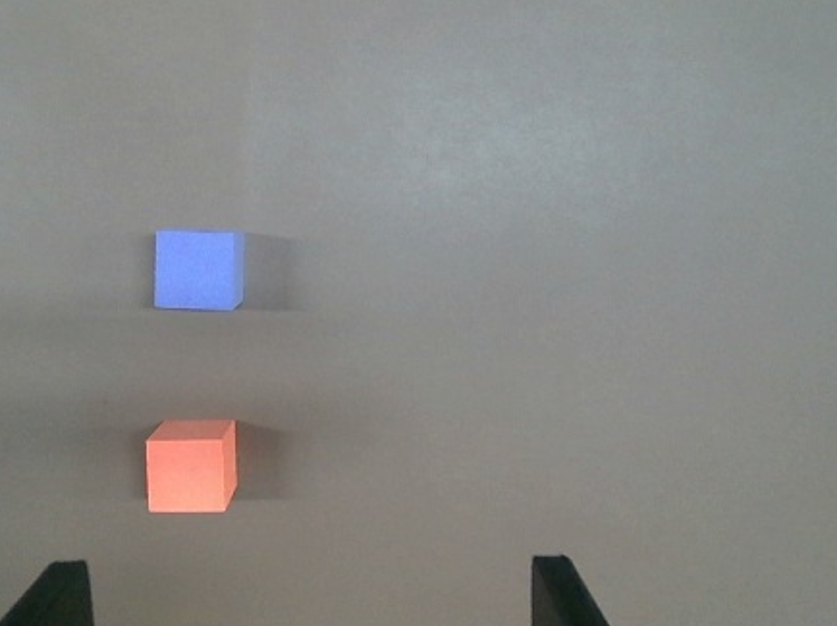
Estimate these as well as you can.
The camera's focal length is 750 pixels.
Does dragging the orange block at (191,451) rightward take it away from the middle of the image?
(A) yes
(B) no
B

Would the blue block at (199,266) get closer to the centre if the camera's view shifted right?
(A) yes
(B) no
B

